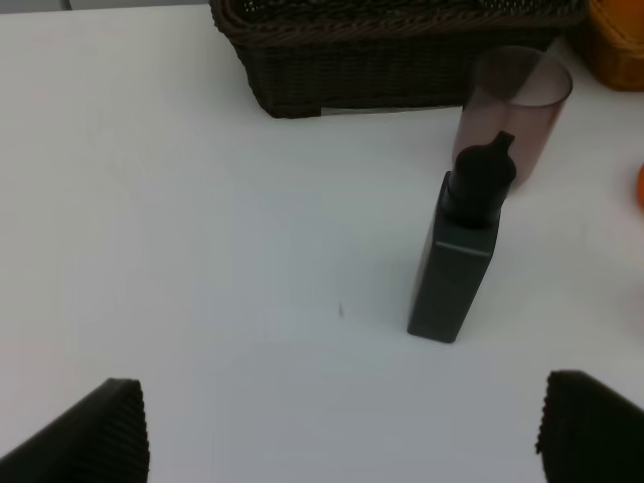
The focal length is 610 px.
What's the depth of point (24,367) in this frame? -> About 385 millimetres
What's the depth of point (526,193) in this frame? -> About 497 millimetres
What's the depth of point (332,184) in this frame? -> About 492 millimetres
